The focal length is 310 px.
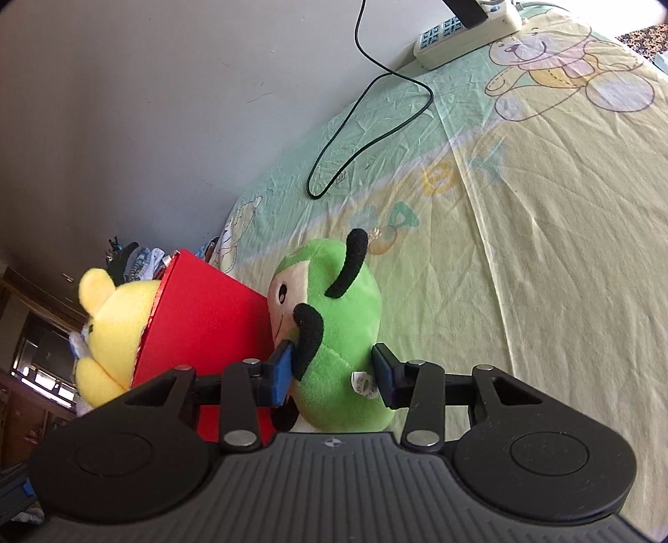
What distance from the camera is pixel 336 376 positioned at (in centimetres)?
12.7

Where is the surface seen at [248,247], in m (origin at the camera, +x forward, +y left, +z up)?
(0.489, 0.141, 0.038)

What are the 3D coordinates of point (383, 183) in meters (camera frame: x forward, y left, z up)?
(0.302, -0.047, 0.088)

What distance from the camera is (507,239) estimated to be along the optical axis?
17.3 cm

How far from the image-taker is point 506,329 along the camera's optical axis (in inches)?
5.81

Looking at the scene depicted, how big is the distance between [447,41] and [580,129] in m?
0.251

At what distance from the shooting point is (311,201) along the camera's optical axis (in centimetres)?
40.4

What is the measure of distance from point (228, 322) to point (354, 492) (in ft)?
0.688

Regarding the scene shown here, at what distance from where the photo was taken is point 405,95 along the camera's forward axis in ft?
1.208

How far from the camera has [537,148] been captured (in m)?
0.180

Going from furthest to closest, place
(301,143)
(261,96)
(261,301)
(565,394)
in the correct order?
(301,143) > (261,96) > (261,301) > (565,394)

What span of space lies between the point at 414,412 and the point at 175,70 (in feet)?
2.158

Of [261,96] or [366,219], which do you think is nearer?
[366,219]

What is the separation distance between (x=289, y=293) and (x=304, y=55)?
468mm

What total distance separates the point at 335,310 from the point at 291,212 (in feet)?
1.023

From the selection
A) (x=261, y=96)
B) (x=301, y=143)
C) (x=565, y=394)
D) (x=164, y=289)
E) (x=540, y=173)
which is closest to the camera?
(x=565, y=394)

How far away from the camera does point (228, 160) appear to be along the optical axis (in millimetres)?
642

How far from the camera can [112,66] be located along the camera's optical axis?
1.365 ft

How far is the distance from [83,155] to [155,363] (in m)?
0.843

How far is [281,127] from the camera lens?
56.5 cm

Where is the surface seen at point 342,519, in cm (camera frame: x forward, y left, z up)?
(3.7, -0.1, -3.8)

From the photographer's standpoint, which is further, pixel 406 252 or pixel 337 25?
pixel 337 25

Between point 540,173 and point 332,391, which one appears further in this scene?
point 540,173
